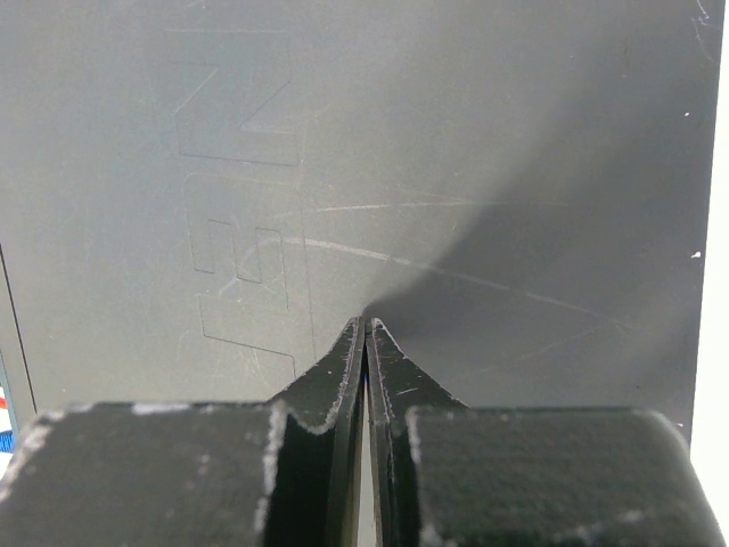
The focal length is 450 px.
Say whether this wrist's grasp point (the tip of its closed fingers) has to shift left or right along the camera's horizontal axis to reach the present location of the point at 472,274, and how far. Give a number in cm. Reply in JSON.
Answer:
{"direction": "right", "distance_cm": 3.4}

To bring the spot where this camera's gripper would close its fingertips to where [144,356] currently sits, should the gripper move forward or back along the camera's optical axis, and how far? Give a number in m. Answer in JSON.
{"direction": "forward", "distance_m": 0.041}

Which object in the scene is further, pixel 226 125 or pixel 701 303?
pixel 226 125

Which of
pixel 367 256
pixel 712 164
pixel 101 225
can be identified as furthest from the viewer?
pixel 101 225

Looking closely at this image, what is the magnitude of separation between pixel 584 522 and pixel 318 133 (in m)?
0.139

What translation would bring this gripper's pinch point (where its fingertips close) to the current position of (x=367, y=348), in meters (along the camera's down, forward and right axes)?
(0.002, -0.034, 0.001)

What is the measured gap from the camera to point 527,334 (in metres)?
0.140

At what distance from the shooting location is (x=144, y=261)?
181mm

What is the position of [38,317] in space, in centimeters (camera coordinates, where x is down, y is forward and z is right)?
(1.9, 20.5, -15.4)

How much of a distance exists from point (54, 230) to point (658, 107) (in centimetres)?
22.9

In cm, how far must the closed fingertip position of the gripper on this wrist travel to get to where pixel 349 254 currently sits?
2.5

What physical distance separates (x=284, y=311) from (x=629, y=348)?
0.376ft

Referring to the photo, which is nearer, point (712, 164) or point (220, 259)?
point (712, 164)

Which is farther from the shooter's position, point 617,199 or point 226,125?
point 226,125

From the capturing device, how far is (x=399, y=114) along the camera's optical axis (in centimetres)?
13.9

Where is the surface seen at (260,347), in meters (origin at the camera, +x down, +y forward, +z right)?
(0.027, 0.172, -0.042)

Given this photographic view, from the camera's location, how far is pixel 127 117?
0.170 metres

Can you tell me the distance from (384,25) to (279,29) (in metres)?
0.036

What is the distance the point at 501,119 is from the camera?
13.0cm

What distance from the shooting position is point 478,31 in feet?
0.419

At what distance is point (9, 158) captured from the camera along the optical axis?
191 millimetres

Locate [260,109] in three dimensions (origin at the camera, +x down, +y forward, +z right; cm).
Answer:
(-5.7, 15.3, -3.8)

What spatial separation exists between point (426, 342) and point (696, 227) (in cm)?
8.5

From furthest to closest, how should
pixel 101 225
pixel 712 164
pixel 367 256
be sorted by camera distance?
pixel 101 225, pixel 367 256, pixel 712 164

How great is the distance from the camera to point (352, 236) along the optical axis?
0.498 feet

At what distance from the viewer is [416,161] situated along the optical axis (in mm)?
141

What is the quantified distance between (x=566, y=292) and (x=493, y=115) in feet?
0.188
